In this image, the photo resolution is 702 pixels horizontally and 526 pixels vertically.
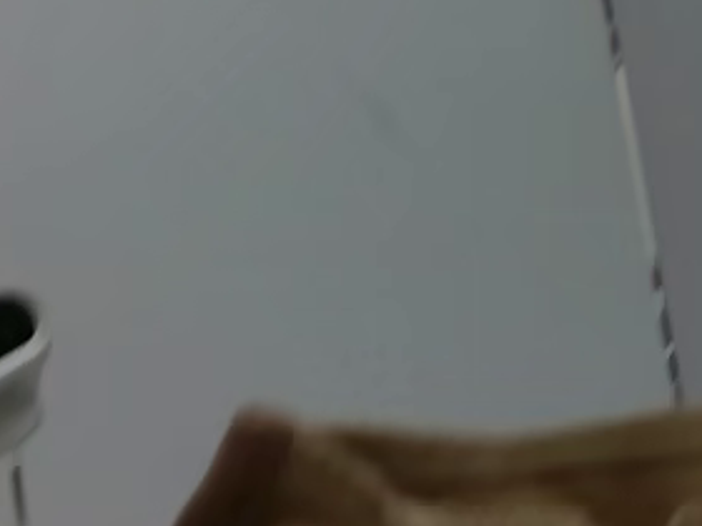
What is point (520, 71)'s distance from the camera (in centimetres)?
94.1

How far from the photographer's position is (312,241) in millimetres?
893

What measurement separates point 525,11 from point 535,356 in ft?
0.713

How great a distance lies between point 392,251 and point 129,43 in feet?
0.642

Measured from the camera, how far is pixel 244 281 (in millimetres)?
878

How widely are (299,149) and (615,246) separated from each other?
21.7 centimetres

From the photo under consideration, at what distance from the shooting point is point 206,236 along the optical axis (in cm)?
87.2

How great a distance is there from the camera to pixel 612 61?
96.1 cm

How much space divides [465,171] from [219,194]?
0.506 ft

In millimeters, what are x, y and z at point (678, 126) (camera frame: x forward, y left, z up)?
(920, -201, 84)

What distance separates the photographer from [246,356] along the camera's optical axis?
87.7cm

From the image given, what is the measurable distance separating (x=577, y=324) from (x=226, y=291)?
0.739 feet

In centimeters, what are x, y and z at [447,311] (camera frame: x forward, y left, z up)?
(91.8, -5.8, -3.0)

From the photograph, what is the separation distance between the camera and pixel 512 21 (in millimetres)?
941

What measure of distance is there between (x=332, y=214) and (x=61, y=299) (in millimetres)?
161

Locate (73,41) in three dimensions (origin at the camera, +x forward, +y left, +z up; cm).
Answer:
(85.2, 15.3, 12.4)

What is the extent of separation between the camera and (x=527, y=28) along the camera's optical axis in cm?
94.4

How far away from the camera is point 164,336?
86.3 cm
